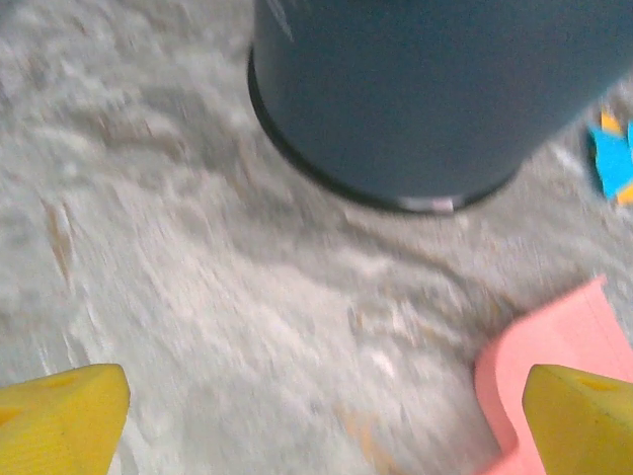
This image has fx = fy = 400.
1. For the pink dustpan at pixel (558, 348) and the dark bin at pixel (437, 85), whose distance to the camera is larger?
The pink dustpan, by depth.
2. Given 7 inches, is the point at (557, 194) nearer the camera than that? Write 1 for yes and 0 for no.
0
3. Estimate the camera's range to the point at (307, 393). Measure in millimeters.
230 millimeters from the camera.
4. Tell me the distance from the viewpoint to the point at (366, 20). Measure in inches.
About 6.2 inches from the camera.
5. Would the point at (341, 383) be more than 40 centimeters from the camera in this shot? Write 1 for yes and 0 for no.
0
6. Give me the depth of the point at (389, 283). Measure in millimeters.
The point at (389, 283) sits about 259 millimeters away.
